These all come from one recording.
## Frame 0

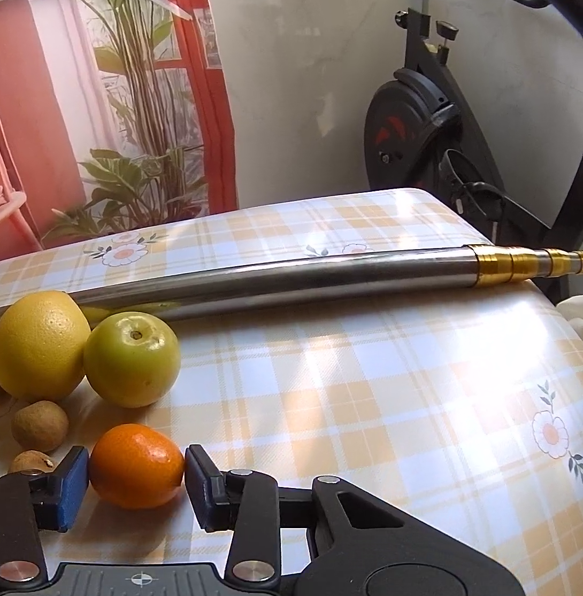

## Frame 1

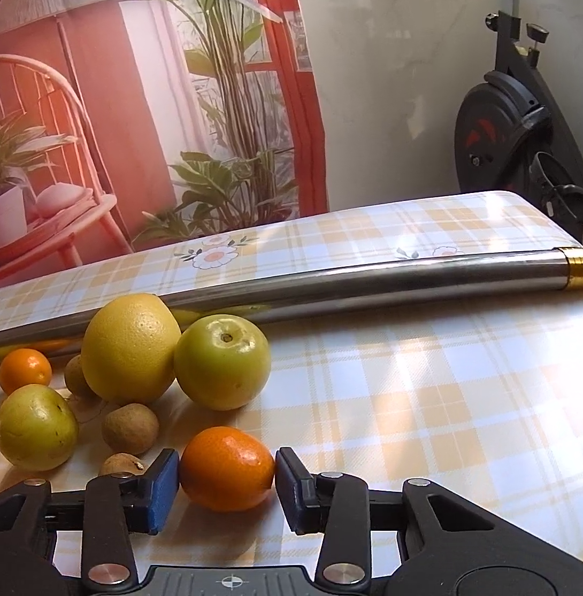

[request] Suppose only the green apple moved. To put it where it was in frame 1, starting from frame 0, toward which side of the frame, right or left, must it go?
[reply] Right
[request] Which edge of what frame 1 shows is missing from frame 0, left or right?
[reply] Left
